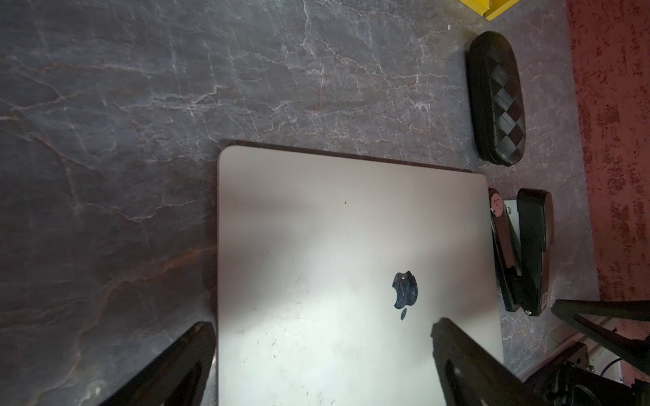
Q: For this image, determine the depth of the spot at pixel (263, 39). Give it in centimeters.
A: I'd estimate 17.4cm.
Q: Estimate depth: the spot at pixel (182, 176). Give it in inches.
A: Depth: 5.6in.
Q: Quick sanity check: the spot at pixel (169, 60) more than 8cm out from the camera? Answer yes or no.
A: yes
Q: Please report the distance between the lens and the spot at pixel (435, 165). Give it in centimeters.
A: Looks like 26.0cm.
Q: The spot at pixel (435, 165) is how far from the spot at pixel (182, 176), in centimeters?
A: Around 24.7cm, point to point.
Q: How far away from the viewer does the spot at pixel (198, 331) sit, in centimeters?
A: Around 8.6cm.
